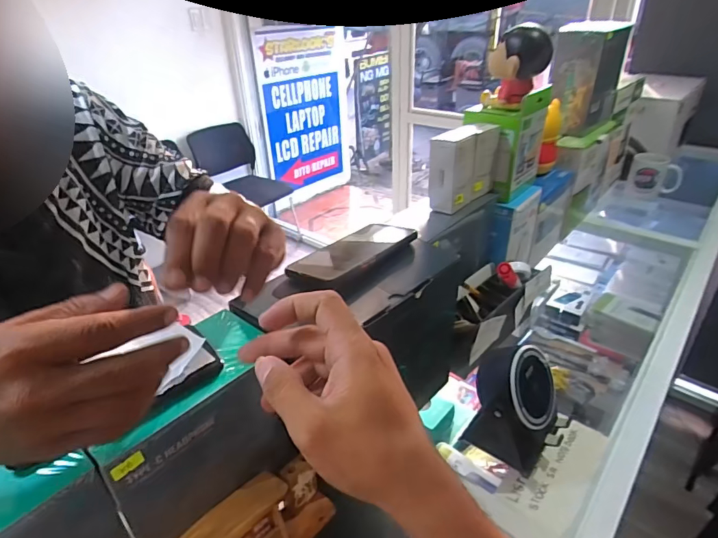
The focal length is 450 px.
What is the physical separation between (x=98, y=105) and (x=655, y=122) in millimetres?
1537

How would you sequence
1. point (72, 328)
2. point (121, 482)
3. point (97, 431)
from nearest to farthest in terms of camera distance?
1. point (72, 328)
2. point (97, 431)
3. point (121, 482)

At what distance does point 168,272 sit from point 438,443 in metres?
0.620

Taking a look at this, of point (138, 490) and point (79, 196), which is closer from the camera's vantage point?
point (138, 490)

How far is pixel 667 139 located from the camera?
4.493 ft

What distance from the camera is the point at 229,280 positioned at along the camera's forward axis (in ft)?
1.053

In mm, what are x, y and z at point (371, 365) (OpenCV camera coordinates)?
(8, 58, 267)

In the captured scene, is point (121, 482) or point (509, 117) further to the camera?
point (509, 117)

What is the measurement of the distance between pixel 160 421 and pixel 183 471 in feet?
0.175

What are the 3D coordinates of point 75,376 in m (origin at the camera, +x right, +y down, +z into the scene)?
(-0.151, 0.057, 0.239)

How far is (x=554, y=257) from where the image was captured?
1491 millimetres

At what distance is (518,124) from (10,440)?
2.223 ft

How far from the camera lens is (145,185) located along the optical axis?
0.586m

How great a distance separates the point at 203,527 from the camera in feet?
1.259

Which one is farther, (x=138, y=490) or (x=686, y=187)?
(x=686, y=187)

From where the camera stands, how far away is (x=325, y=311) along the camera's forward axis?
0.288m

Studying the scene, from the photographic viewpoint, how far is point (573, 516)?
0.480 meters

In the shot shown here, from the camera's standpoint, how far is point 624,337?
1.014 m

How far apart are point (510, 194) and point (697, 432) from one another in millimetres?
1650

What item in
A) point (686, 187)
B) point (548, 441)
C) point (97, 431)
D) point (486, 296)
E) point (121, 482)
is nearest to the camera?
point (97, 431)

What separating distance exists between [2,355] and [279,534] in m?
0.299

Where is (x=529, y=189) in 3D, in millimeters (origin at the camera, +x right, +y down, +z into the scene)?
(293, -137, 770)

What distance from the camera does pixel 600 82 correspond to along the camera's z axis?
987mm
